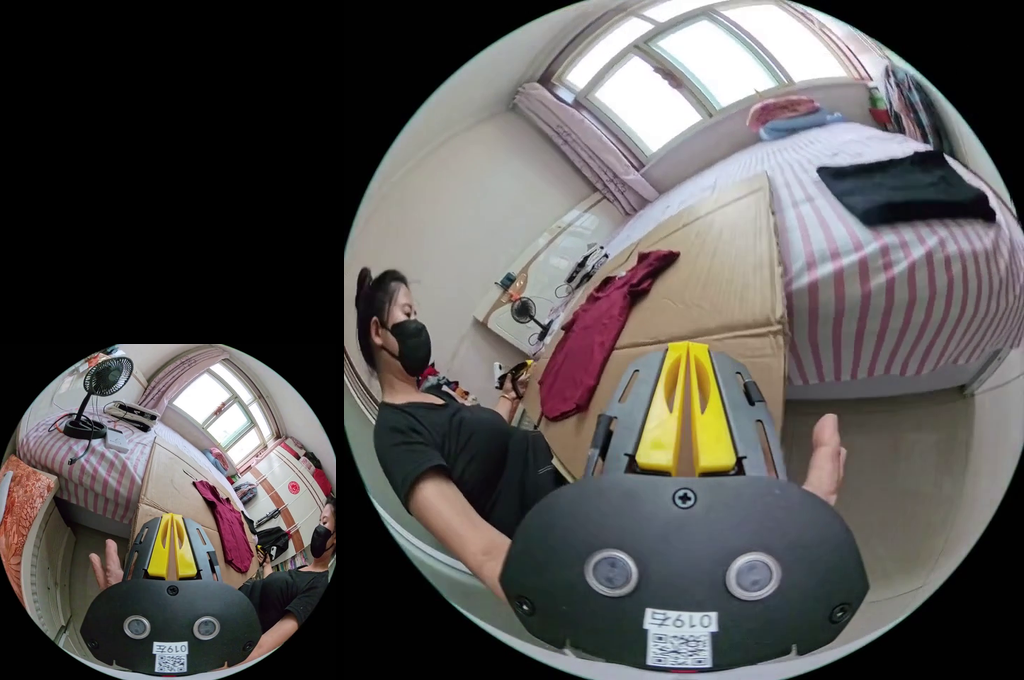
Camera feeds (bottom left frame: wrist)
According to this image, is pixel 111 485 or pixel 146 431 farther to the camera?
pixel 146 431

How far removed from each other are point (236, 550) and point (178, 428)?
9.567 feet

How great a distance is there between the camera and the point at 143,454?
463 millimetres

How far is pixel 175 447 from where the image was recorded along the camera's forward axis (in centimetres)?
88.8

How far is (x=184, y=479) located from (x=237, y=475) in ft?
13.105

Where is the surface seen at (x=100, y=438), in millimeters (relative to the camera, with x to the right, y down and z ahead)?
(-302, -341, 296)

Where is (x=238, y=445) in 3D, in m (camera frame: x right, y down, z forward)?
(2.563, -2.527, 2.551)

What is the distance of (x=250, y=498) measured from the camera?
2.503 m

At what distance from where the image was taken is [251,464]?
2772 mm

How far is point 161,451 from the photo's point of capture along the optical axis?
59.8 centimetres

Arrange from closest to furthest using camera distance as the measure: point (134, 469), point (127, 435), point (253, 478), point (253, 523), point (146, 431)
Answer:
point (134, 469) < point (127, 435) < point (146, 431) < point (253, 523) < point (253, 478)

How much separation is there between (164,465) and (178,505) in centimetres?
27.1

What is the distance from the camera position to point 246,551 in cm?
64.3

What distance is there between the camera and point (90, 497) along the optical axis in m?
0.288

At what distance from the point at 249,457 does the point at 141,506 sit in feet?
15.857

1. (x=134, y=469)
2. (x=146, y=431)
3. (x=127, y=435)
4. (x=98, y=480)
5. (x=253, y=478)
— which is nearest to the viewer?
(x=98, y=480)

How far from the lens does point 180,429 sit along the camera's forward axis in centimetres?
204.4

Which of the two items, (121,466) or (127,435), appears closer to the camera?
(121,466)

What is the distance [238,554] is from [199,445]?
119.02 inches

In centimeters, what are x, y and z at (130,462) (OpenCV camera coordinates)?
(-15.6, -21.1, 35.4)

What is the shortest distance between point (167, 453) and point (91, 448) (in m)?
0.521

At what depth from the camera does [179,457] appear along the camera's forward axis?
76.7cm

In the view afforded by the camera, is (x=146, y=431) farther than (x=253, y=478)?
No
